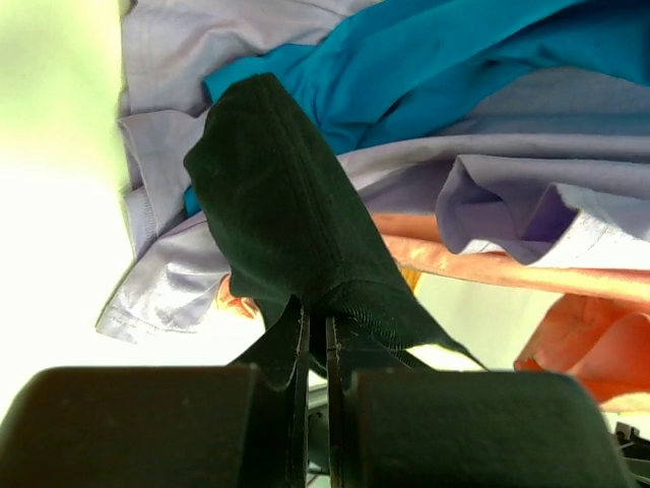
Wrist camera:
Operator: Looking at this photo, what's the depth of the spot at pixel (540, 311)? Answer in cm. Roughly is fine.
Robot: Looks like 72 cm.
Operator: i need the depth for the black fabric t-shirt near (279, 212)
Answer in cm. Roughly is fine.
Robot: Depth: 14 cm.
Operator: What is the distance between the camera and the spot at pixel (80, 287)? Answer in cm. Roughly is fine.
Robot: 27 cm or so.
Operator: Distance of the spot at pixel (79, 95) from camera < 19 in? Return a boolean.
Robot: true
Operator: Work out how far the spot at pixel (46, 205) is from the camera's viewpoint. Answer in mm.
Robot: Looks like 241 mm.
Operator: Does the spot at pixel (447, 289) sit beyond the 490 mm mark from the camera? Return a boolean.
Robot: true
